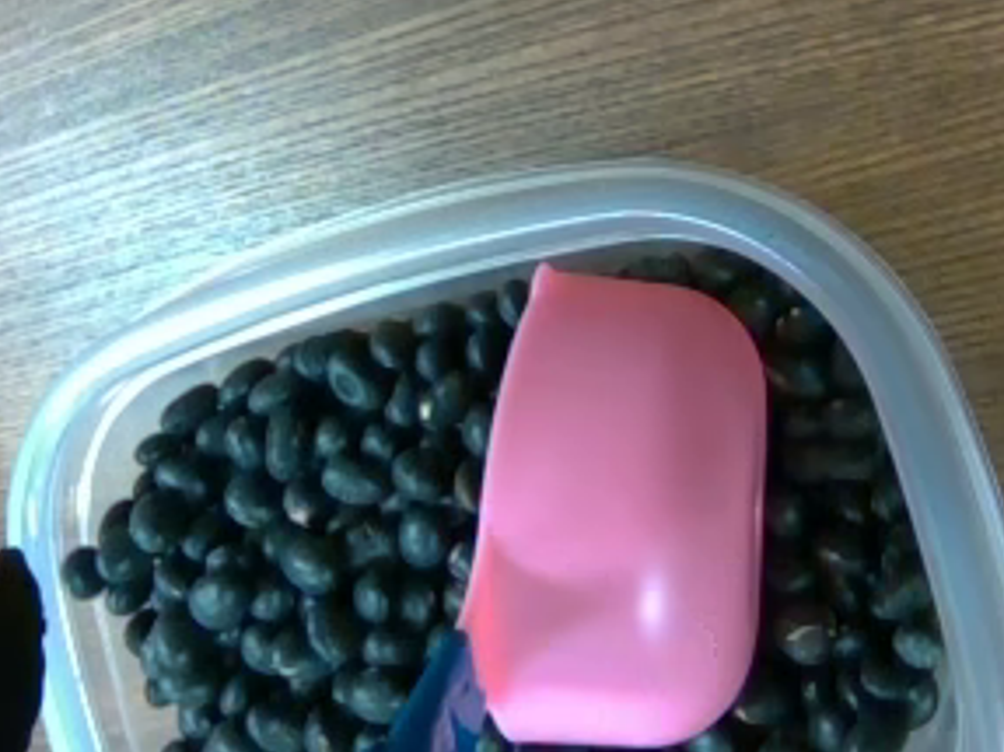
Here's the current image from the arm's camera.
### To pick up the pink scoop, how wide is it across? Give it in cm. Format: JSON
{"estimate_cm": 4.1}

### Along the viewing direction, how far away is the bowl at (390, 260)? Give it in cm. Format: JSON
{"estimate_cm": 16.8}

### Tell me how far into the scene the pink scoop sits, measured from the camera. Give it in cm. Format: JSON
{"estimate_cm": 15.4}

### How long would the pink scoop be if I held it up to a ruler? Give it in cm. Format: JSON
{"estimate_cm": 6.6}

